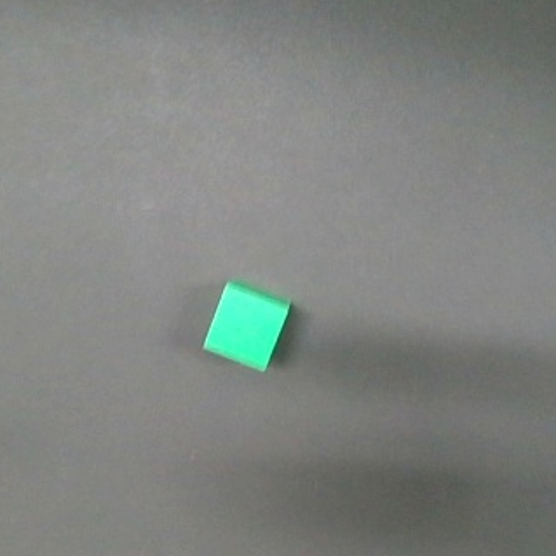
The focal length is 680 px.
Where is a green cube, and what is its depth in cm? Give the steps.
Pixel: (250, 316)
Edges: (233, 359), (260, 291)
Span in the image = sqrt((260 - 233)^2 + (359 - 291)^2) = 73 px
Actual span ≈ 3.9 cm
Distance = focal length * actual span / span in the image = 680 * 3.9 / 73 = 36.3 cm
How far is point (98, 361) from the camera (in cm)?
39.3
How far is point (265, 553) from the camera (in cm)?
41.6
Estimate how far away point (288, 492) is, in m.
0.408
